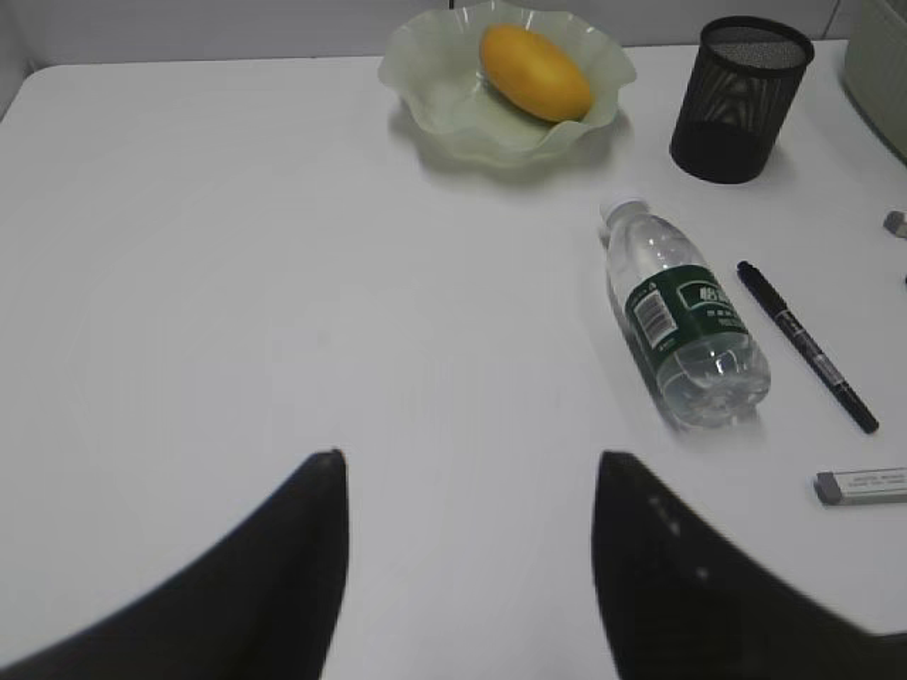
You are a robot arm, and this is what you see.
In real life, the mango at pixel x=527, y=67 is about 11.6 cm long.
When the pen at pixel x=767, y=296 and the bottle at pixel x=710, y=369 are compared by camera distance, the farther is the pen.
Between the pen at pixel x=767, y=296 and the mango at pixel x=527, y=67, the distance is 26.8 cm.
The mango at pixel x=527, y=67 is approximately 6.2 cm in width.
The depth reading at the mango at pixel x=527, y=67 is 58.2 cm.
